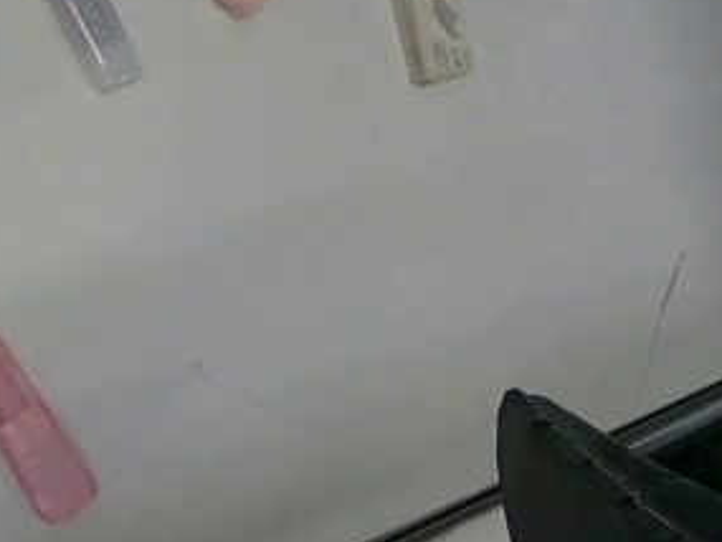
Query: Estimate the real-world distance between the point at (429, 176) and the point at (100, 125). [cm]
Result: Roughly 17.8 cm.
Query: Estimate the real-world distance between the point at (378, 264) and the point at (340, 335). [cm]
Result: Roughly 4.2 cm.
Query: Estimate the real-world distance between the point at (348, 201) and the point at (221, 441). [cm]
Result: Roughly 13.4 cm.
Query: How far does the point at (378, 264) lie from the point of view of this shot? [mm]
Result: 504 mm.
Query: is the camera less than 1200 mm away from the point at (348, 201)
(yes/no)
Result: yes
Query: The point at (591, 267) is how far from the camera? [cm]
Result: Depth: 58.8 cm.
